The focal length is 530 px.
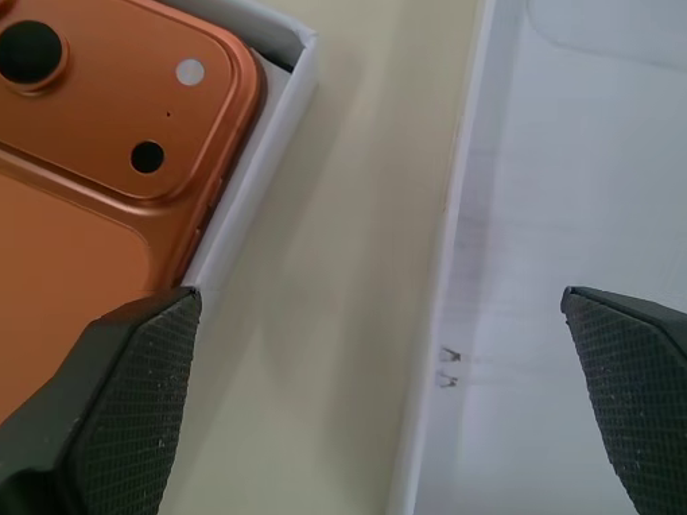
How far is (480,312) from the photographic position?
0.14 m

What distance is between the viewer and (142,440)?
0.07 metres

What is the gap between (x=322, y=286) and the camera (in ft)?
0.46

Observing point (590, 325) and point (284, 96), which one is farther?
point (284, 96)

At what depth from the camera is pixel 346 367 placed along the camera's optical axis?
0.14m

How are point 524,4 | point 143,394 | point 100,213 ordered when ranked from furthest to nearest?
point 524,4
point 100,213
point 143,394

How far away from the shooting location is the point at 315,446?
0.13 m

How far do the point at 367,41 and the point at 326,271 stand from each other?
0.07 m

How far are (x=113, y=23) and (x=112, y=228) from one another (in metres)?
0.05

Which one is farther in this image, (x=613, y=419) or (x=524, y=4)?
(x=524, y=4)

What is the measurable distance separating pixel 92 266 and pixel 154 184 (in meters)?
0.02

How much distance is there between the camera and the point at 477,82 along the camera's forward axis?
5.74 inches

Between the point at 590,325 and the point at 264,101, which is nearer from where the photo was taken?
the point at 590,325

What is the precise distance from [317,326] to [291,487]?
0.04 m

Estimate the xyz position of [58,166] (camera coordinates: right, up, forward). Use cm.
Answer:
(-6.3, 2.0, 11.7)

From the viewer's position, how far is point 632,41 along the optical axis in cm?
15.3

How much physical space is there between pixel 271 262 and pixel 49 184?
0.06 meters

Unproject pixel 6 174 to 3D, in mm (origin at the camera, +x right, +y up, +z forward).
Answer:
(-76, 19, 118)

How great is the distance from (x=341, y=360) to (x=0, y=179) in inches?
3.55

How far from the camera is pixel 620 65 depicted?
152mm

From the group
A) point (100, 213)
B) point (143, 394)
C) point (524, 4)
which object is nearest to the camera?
point (143, 394)

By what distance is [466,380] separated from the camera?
0.438 ft

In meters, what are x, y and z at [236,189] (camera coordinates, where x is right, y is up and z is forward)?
(-0.025, 0.016, 0.124)
